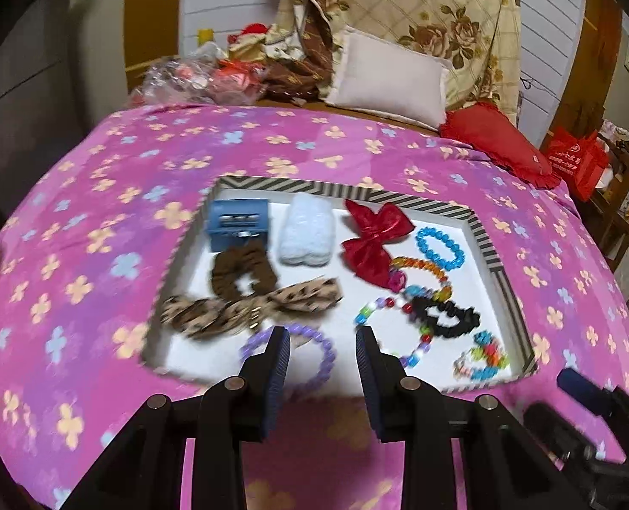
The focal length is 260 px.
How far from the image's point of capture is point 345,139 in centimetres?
46.7

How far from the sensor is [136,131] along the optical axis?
455 millimetres

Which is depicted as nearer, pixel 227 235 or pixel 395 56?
pixel 227 235

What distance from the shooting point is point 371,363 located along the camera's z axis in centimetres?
8.8

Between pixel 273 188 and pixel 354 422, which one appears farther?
pixel 273 188

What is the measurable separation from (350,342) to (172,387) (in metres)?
0.152

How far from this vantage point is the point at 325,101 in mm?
738

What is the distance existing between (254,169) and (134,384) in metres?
0.321

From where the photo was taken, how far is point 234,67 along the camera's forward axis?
26.41 inches

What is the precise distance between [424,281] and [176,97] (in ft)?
2.609

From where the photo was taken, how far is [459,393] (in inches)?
6.77

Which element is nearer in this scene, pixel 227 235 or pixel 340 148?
pixel 227 235

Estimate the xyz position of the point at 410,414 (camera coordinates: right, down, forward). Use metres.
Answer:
(0.028, 0.047, 0.064)

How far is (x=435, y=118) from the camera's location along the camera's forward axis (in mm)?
710

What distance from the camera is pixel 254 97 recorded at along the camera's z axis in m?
0.657

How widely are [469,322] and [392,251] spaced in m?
0.114

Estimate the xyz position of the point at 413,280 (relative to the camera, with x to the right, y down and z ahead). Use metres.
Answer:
(0.103, 0.026, 0.257)

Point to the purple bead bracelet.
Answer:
[328, 355]
